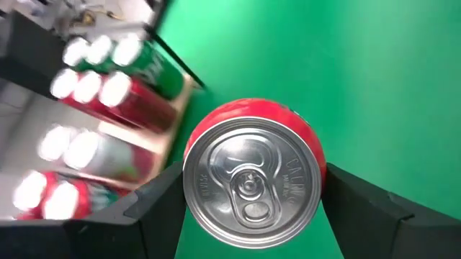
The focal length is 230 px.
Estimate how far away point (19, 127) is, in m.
2.296
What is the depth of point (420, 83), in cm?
33.7
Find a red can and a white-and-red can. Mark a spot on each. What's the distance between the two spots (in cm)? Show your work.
Red can: pixel (36, 186), depth ≈ 32.8 cm
White-and-red can: pixel (99, 155), depth ≈ 32.0 cm
Difference in the image plane ≈ 10.6 cm
Depth difference = 32.8 - 32.0 = 0.8 cm
Total distance = sqrt(difference in the image plane^2 + depth difference^2) = sqrt(10.6^2 + 0.8^2) = 10.6 cm
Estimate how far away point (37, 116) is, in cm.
224.5
